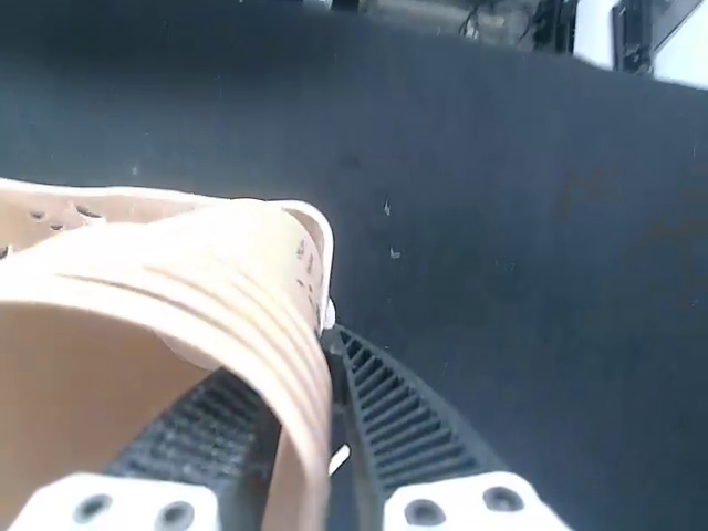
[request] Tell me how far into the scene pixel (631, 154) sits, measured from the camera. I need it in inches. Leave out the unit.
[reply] 14.9
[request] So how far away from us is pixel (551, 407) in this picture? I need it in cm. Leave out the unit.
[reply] 32.5
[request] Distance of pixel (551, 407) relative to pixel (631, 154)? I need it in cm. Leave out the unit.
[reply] 20.0
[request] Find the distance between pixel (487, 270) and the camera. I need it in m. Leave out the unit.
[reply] 0.349
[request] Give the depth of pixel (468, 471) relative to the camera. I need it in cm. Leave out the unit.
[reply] 8.5
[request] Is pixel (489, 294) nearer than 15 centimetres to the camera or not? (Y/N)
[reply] N
